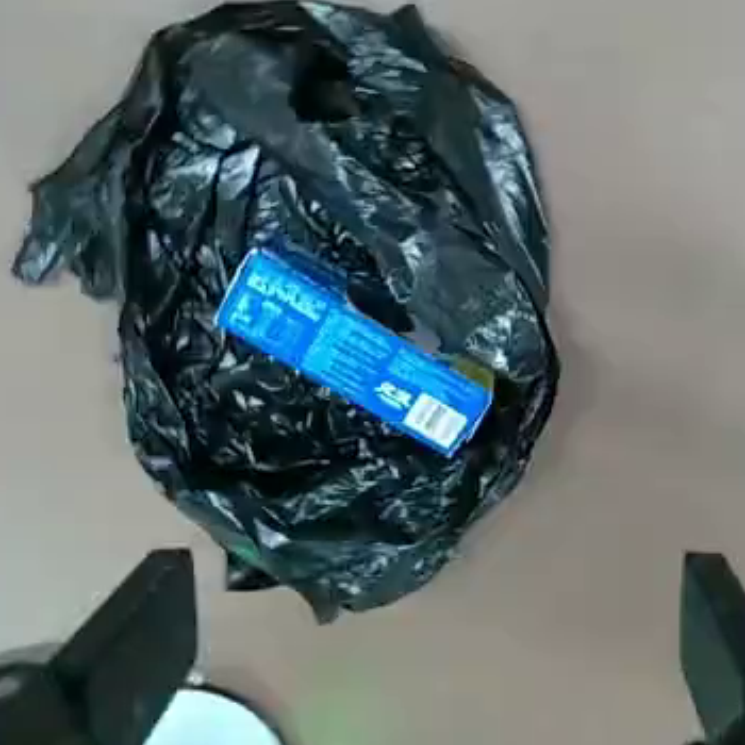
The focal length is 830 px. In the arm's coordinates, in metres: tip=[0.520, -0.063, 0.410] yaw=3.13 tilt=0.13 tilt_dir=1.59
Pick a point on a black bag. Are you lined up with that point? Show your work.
Black bag: pixel (316, 126)
Spot straight below the gripper: (479, 243)
Gap right in the picture ≈ -0.087 m
Gap up in the picture ≈ 0.067 m
Picture right, in the arm's axes = (cos(yaw), sin(yaw)) = (cos(3.13), sin(3.13)) = (-1.000, 0.012)
Picture up, in the arm's axes = (-sin(yaw), cos(yaw)) = (-0.012, -1.000)
Move = gap right × picture right + gap up × picture up = -0.087 × (-1.000, 0.012) + 0.067 × (-0.012, -1.000) = (0.086, -0.068) m
Goal = tip + move = (0.520, -0.063) + (0.086, -0.068) = (0.606, -0.131) m
Distance to move = √(0.086² + (-0.068)²) = 0.110 m
Lined up (within 0.02 m)? 0.110 ≥ 0.02, so no
